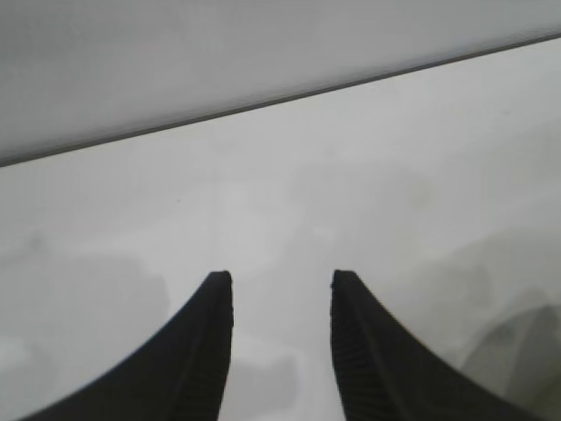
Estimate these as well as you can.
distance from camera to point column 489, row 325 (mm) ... 307
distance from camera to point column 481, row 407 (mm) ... 66
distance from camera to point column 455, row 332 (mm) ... 300
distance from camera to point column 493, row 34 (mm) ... 369
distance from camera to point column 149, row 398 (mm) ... 68
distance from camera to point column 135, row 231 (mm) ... 267
